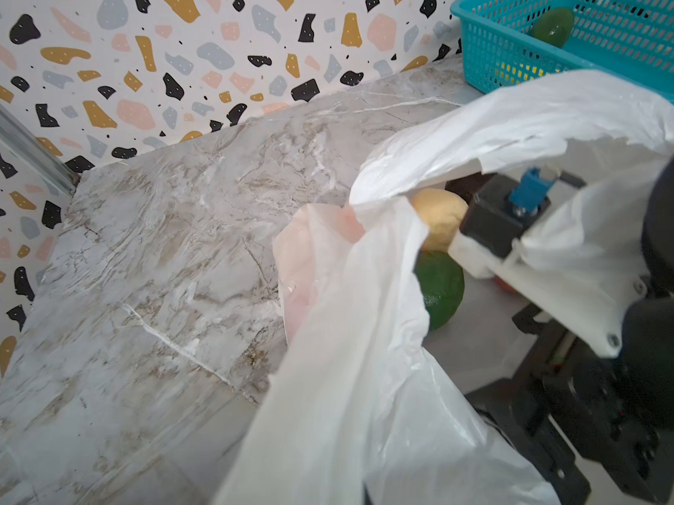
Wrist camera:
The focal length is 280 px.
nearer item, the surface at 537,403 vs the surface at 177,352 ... The surface at 537,403
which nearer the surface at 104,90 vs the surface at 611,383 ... The surface at 611,383
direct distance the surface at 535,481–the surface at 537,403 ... 3.2 centimetres
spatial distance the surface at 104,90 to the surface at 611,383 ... 73.7 centimetres
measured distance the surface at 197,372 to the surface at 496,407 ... 29.4 centimetres
